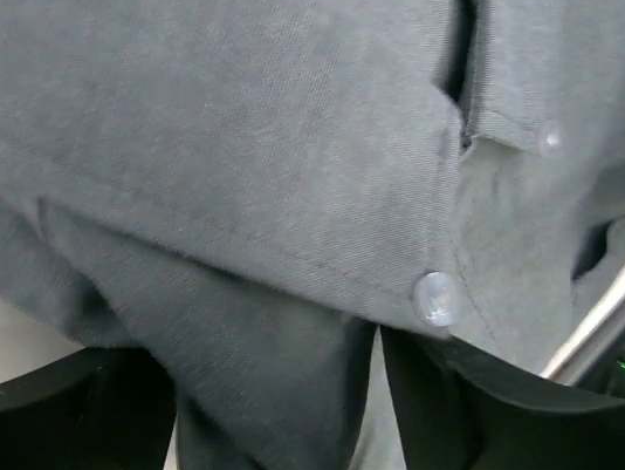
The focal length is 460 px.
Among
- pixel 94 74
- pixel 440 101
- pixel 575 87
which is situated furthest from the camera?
pixel 575 87

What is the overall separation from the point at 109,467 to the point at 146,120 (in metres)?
0.066

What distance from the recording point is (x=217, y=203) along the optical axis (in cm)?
8.3

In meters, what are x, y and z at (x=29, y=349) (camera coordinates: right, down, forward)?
(-0.078, 0.032, 0.122)

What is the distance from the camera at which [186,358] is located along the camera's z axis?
8.9cm

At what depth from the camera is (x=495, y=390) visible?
73 mm

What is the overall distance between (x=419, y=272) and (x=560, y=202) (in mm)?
113

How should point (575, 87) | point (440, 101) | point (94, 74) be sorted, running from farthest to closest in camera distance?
point (575, 87) → point (440, 101) → point (94, 74)

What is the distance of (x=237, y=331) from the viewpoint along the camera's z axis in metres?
0.092

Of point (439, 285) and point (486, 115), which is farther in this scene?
point (486, 115)

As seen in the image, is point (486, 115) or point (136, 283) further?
point (486, 115)

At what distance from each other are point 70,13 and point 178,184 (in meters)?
0.032

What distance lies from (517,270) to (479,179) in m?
0.052

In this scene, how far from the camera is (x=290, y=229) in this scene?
86 mm

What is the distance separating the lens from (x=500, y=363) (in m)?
0.090

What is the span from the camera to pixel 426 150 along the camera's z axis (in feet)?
0.312

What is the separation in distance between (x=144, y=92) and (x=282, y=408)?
0.227 feet

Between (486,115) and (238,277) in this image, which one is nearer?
(238,277)

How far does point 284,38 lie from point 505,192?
9.9 cm

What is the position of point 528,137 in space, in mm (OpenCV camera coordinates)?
(59, -26, 126)

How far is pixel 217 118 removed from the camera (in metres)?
0.082

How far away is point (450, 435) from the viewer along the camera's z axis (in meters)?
0.080

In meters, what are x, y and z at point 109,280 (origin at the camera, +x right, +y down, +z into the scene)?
(-0.038, 0.009, 0.084)
